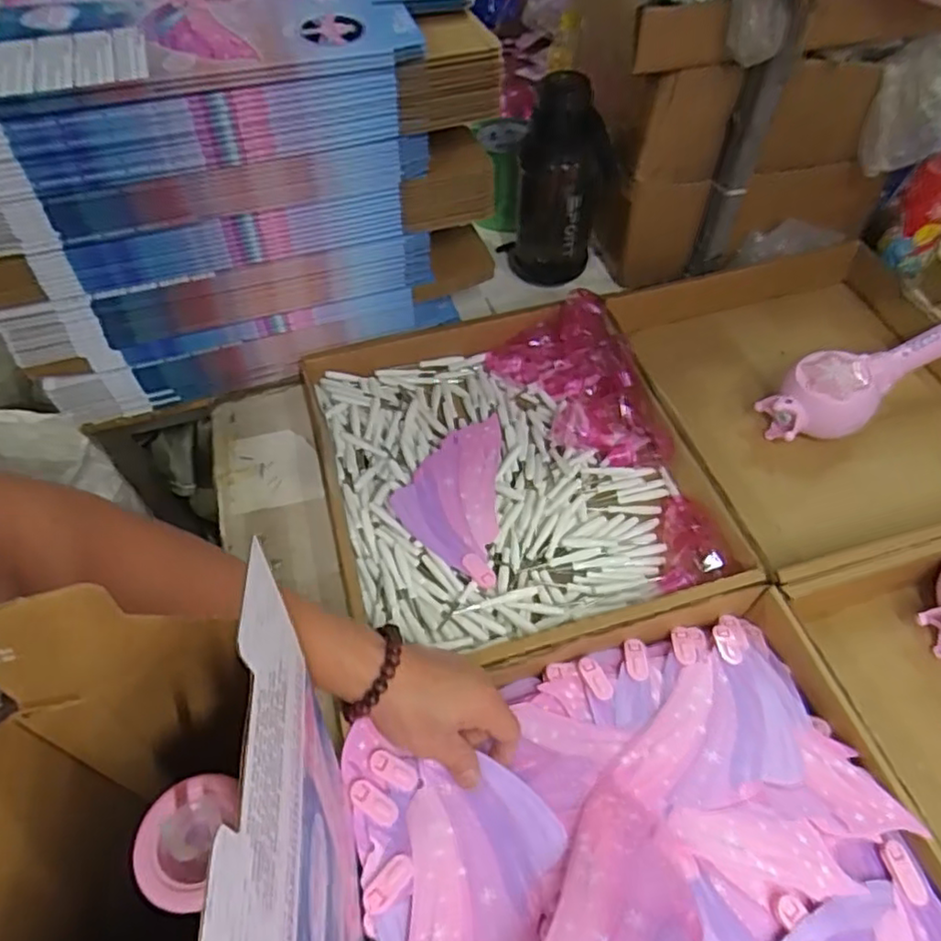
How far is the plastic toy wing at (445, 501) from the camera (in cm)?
63.6
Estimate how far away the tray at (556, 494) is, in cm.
64.6
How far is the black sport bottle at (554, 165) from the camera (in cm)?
78.2
